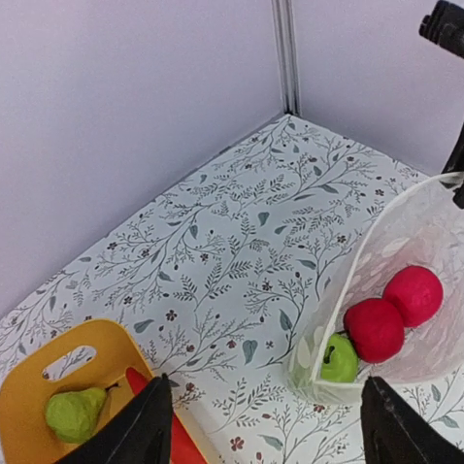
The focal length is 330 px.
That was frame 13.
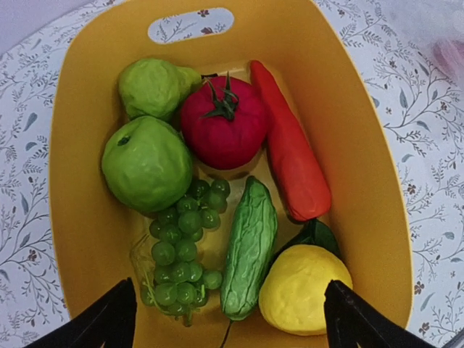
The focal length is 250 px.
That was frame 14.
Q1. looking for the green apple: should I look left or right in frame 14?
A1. Left

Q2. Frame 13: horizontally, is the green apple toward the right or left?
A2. Right

